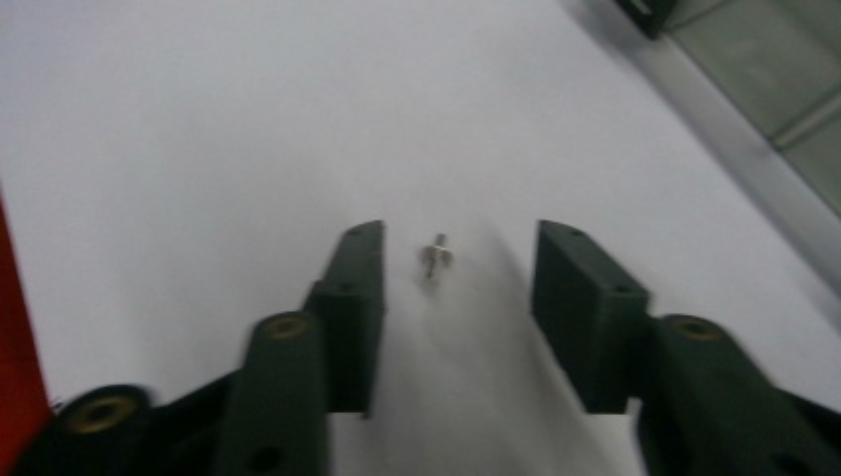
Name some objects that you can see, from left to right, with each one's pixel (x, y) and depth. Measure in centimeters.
1. black object: [268, 415]; 6.2 cm
2. small metal pin: [437, 256]; 12.6 cm
3. black object: [707, 409]; 6.2 cm

